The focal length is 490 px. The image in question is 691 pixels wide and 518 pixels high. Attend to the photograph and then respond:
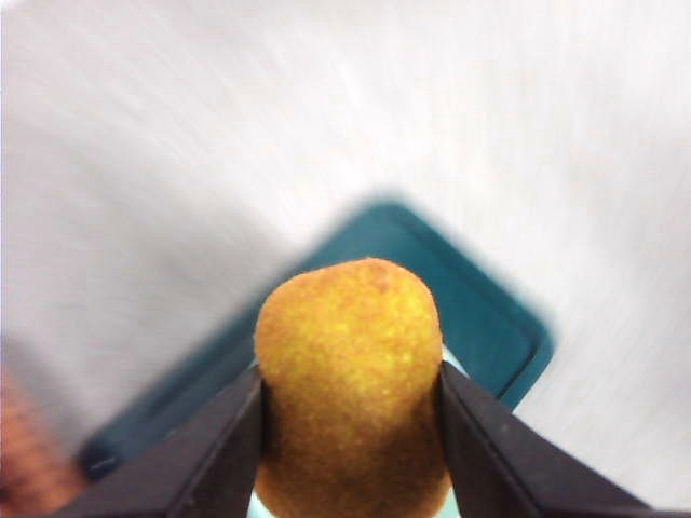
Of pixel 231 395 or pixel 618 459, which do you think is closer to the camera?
pixel 231 395

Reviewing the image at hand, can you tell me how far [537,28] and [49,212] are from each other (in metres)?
0.429

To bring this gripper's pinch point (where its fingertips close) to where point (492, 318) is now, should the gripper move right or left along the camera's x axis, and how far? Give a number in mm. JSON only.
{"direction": "right", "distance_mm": 92}

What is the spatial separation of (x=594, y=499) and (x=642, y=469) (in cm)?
28.4

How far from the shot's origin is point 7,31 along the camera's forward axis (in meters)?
0.404

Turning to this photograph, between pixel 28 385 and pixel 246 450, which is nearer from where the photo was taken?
pixel 246 450

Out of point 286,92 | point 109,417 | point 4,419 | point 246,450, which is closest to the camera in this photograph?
point 246,450

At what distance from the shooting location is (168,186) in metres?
0.355

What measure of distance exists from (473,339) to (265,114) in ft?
0.762

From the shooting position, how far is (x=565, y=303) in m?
0.337

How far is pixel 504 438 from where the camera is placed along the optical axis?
8.4cm

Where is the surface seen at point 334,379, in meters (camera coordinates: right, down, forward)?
(-0.004, 0.025, 0.104)

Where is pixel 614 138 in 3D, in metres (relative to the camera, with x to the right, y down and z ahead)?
(0.213, -0.099, 0.402)

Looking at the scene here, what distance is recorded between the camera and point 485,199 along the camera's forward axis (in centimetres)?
36.9

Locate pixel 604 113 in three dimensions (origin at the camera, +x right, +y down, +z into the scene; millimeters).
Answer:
(209, -122, 412)

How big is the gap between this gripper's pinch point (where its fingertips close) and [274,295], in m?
0.029

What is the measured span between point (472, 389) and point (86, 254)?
30.5cm

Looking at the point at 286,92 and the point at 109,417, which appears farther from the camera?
the point at 286,92

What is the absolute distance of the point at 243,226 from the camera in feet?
1.136

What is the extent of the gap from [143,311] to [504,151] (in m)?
0.290

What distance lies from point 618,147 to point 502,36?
0.142m

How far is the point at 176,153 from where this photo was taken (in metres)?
0.367

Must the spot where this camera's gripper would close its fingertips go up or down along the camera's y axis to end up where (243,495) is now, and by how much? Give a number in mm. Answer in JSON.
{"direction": "down", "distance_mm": 18}

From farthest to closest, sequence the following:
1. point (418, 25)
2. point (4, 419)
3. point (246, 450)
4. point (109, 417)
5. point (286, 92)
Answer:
point (418, 25) → point (286, 92) → point (109, 417) → point (4, 419) → point (246, 450)

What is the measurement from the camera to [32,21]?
1.345 ft

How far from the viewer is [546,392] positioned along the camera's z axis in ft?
1.021

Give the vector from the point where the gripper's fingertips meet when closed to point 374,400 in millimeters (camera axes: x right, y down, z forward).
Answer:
(3, 0, -20)
